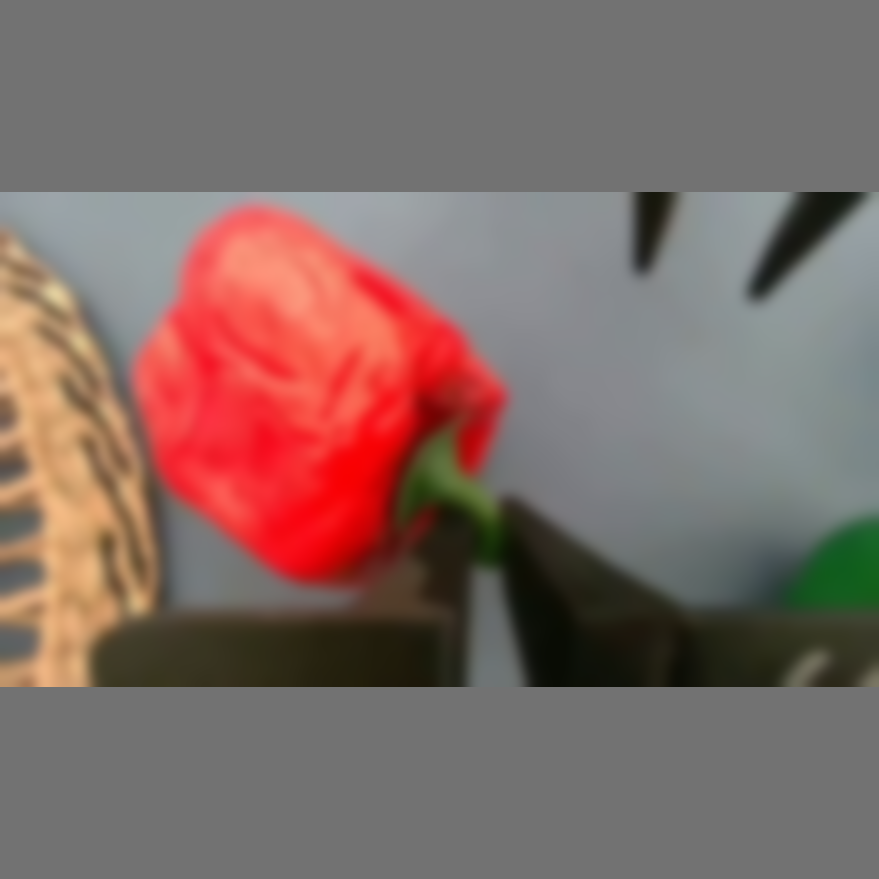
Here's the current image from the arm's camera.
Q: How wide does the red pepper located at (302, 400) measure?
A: 8.7 centimetres
